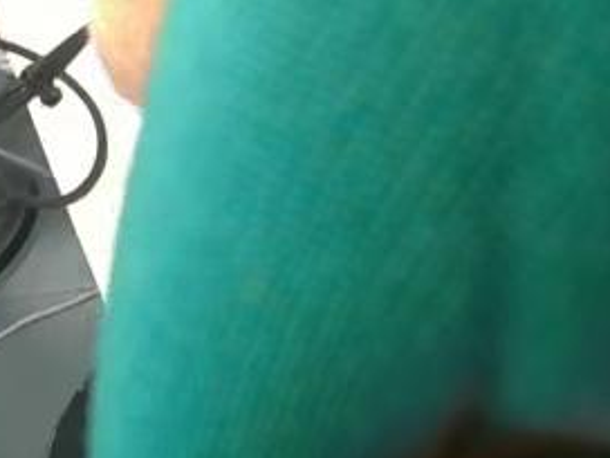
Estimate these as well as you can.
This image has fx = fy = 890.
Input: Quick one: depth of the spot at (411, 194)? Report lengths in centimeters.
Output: 5.2 cm
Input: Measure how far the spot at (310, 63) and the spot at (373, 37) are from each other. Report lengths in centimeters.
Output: 0.4 cm
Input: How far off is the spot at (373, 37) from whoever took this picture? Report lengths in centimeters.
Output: 5.1 cm
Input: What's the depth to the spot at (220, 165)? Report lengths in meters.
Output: 0.053 m
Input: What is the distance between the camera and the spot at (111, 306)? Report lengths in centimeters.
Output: 5.8 cm
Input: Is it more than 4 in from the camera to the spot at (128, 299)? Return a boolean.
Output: false
